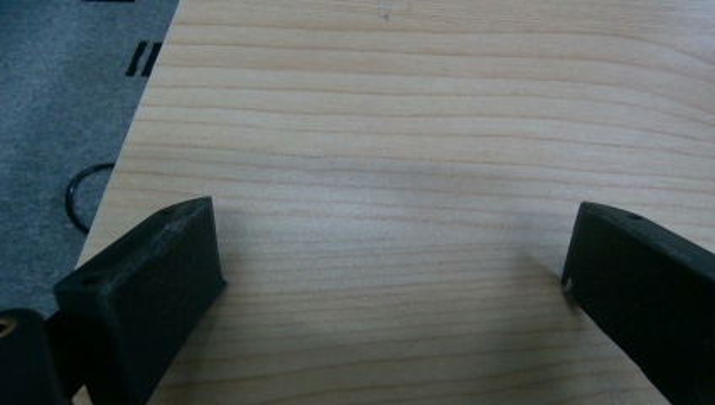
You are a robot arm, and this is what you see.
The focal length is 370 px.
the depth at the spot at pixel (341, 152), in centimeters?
12 cm
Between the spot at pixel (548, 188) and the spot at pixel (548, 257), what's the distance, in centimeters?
2 cm
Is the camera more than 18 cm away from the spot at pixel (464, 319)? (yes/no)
no
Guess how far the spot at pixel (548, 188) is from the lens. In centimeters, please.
11 cm
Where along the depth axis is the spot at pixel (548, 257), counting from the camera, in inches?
4 in
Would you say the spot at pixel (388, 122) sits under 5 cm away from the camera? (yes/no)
no
